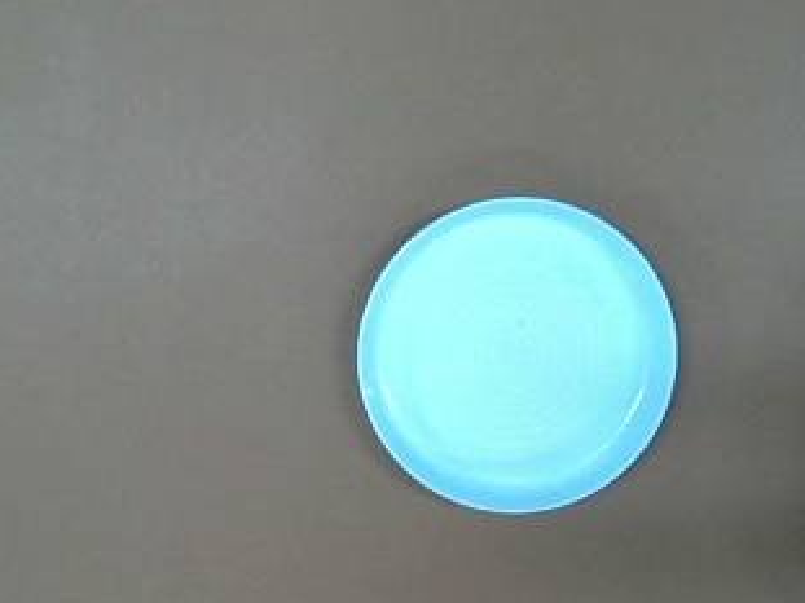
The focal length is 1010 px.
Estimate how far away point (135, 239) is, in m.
0.614
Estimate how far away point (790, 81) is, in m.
0.572
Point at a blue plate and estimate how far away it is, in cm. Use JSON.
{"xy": [518, 329], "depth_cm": 60.0}
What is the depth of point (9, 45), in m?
0.602
